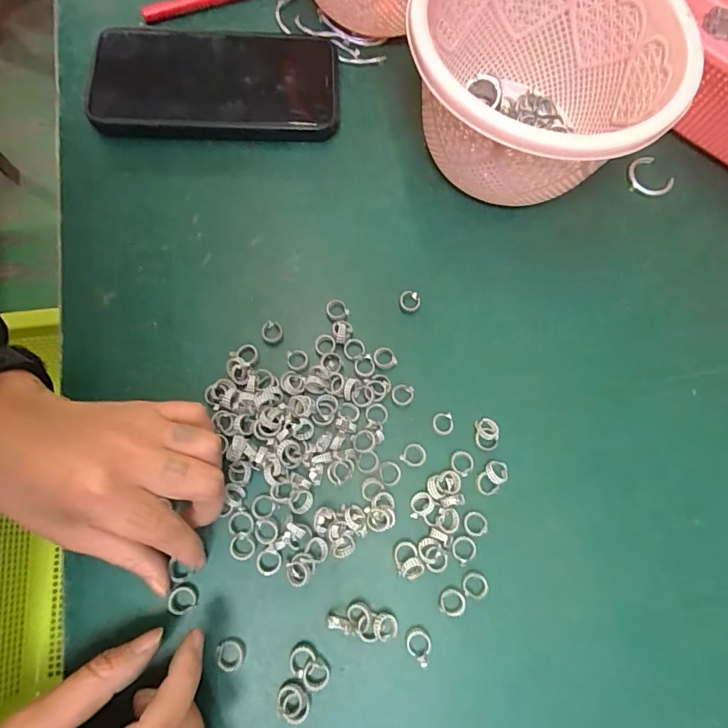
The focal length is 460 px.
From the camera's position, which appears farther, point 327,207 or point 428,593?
point 327,207

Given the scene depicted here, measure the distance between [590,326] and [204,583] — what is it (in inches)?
10.45

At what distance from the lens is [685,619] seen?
239 mm

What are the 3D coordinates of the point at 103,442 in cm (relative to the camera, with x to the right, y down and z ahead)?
(-11.1, 3.3, 19.5)

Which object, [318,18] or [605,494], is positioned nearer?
[605,494]

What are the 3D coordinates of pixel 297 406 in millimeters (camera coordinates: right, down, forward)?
(-37, 23, 249)

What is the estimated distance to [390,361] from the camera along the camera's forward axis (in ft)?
0.868

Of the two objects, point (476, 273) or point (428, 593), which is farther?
point (476, 273)

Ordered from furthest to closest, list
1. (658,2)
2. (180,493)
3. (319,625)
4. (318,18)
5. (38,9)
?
(38,9) → (318,18) → (658,2) → (319,625) → (180,493)

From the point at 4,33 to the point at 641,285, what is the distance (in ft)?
5.272

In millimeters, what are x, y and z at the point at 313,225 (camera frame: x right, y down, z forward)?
(-33, -89, 295)

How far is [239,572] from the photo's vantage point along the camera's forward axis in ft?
0.760

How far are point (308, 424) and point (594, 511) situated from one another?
16.7 cm

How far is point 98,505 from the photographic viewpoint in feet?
0.602

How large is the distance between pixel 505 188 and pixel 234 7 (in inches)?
9.49

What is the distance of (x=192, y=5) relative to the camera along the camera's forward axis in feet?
1.047

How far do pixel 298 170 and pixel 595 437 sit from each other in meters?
0.251

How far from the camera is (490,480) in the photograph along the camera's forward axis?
0.248 m

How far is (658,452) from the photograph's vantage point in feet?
0.873

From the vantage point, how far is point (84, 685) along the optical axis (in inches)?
7.11

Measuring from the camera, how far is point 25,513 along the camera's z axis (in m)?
0.194

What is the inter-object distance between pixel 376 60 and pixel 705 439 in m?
0.331

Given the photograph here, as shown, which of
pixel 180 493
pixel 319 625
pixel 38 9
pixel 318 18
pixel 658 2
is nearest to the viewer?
pixel 180 493
